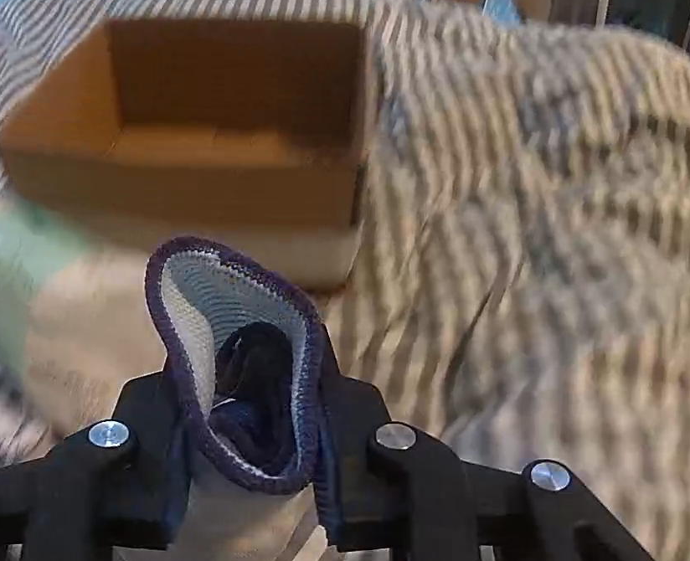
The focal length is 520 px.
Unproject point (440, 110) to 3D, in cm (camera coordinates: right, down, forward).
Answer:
(8.8, -14.7, 43.8)

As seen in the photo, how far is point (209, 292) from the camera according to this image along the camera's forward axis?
10.3 centimetres

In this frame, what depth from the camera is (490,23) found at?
0.598m

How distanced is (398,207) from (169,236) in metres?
0.169

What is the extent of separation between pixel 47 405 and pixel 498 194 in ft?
1.099

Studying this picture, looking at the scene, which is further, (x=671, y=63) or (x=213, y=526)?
(x=671, y=63)

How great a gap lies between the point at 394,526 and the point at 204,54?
0.398 m

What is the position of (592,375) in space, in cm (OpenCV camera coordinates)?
(11.8, 4.8, 22.3)

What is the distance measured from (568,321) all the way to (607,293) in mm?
33

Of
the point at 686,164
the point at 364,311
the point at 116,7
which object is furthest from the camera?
the point at 116,7

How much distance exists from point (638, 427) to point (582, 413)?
0.030 metres

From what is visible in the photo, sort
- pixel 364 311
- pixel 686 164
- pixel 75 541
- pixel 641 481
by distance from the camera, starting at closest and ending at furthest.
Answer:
pixel 75 541 → pixel 641 481 → pixel 364 311 → pixel 686 164

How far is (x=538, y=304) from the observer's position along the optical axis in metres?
0.290

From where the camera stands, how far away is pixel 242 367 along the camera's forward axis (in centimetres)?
10.7

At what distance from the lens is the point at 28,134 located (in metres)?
0.272

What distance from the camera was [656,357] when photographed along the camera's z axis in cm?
22.6

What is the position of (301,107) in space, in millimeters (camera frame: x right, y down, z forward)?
(-35, -145, 417)

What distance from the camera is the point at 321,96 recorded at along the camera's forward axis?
1.339ft

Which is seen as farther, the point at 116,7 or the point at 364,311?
the point at 116,7

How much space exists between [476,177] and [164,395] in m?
0.364

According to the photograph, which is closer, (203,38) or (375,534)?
(375,534)

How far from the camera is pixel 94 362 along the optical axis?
23.1cm

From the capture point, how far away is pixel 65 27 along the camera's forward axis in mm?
549
